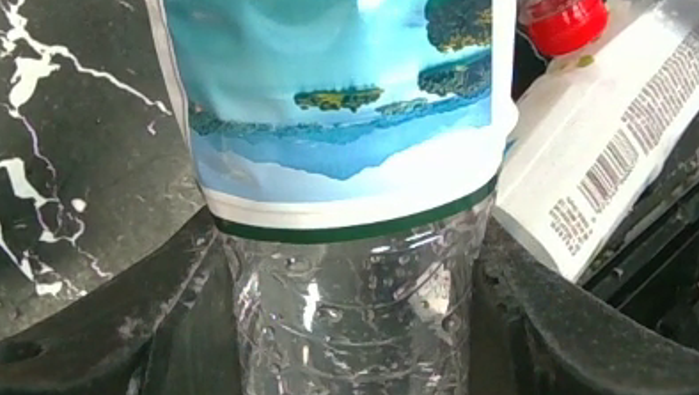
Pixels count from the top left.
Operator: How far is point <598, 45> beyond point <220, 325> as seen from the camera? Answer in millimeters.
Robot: 219
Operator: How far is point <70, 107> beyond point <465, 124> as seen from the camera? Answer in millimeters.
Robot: 151
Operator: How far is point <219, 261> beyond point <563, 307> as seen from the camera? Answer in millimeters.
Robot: 20
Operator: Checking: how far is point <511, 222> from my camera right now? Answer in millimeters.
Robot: 280
